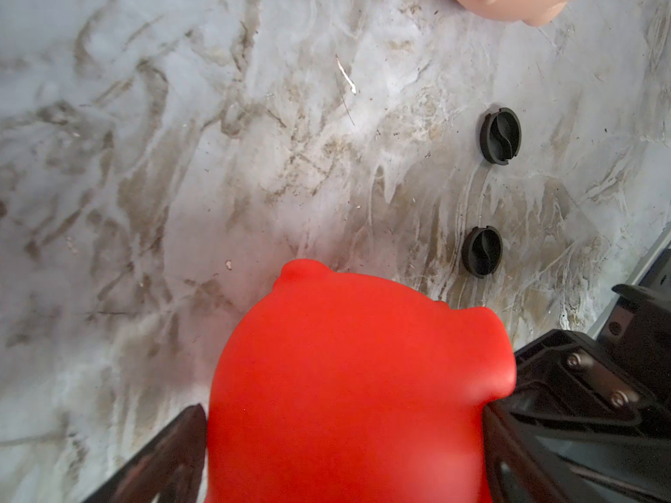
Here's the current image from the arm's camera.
How close are the fingertips to the peach piggy bank at (533, 2), distance-wise?
Options: 5 in | 7 in
Answer:
7 in
Say whether I should move up or down, in my camera's view, to point at the red piggy bank at (360, 375).
Options: down | up
Answer:
up
Guess how far the red piggy bank at (360, 375) is from the lens.
Options: 2 in | 3 in
Answer:
3 in
